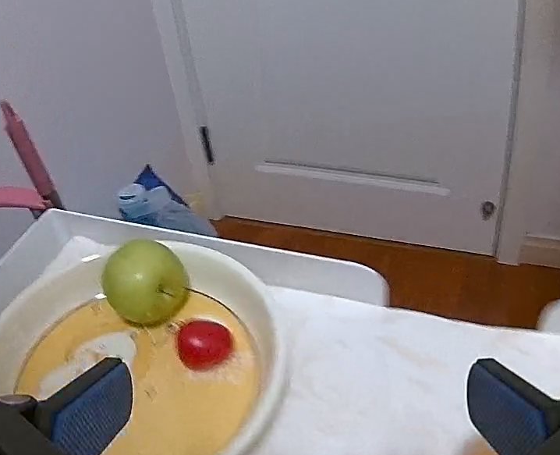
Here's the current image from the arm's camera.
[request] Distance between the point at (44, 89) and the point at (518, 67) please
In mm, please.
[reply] I get 950 mm.
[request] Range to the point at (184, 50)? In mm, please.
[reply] Depth: 1375 mm.
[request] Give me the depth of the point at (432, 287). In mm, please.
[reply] Somewhere near 1413 mm.
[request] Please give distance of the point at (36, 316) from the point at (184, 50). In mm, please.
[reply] They're about 1106 mm apart.
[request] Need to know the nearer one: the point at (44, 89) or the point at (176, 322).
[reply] The point at (176, 322) is closest.
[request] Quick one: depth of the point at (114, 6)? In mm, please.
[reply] It's roughly 1181 mm from the lens.
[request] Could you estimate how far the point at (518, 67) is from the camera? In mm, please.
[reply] I'd say 1102 mm.
